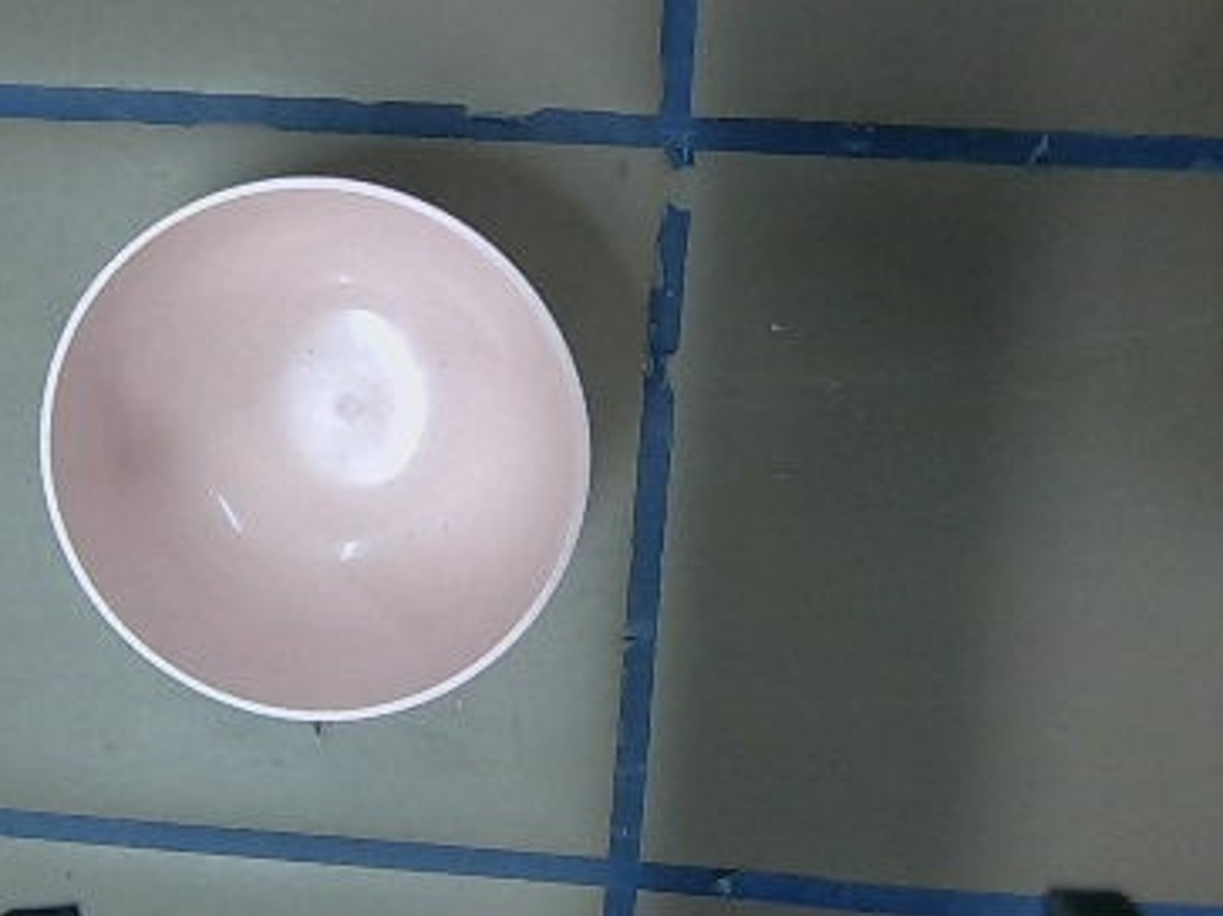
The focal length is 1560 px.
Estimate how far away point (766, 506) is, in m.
0.481
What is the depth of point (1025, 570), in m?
0.478
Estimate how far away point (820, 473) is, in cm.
47.8
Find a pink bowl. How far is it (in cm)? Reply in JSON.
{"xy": [311, 419], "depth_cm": 47.8}
